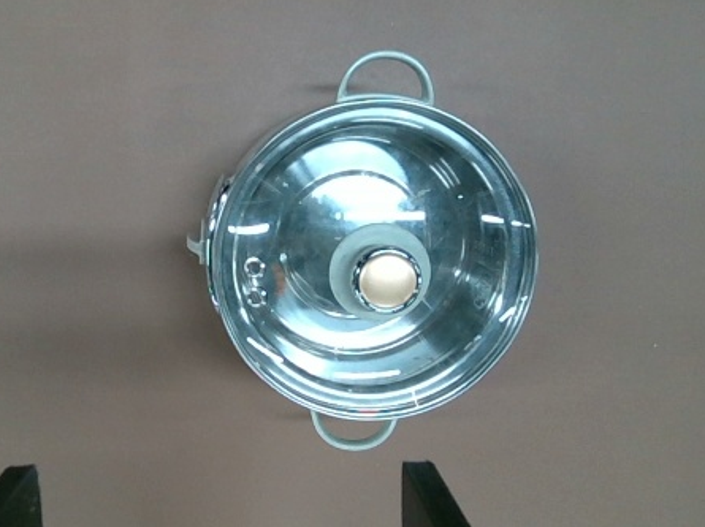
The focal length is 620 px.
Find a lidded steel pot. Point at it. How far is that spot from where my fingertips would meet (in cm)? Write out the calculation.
Where the fingertips would meet: pixel (221, 473), depth ≈ 16.4 cm
Lidded steel pot: pixel (371, 276), depth ≈ 40.2 cm
Forward = object depth - fingertip depth = 40.2 - 16.4 = 23.8 cm
Right of the fingertips ≈ 8.2 cm
Down from the fingertips ≈ -4.3 cm
Total distance = √(forward² + right² + down²) = √(23.8² + 8.2² + (-4.3)²) = 25.5 cm
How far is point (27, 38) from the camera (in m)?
0.553
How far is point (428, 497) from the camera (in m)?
0.128
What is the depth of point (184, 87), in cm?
56.0
